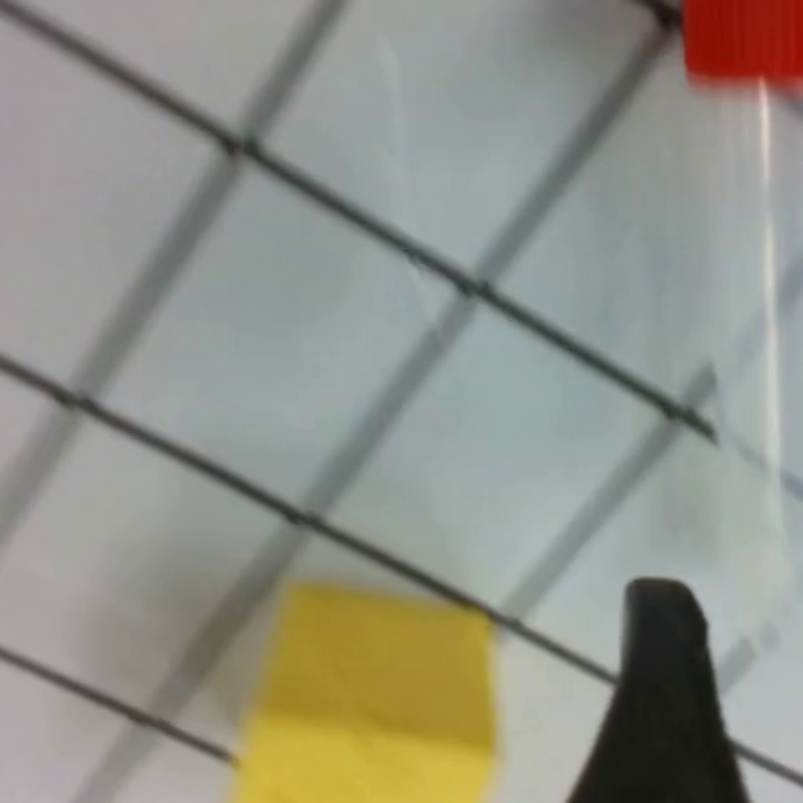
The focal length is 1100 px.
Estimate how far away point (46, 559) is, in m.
0.18
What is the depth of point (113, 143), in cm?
16.0
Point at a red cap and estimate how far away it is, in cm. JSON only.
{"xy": [780, 13], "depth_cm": 13.8}
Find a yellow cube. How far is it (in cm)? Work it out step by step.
Location: (369, 722)
Endpoints: (257, 699), (491, 699)
Size in the image = 491 − 257 = 234 px
Actual size ≈ 3.4 cm
Distance from the camera = focal length × actual size / size in the image = 1100 × 3.4 / 234 = 16.0 cm
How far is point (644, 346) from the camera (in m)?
0.17
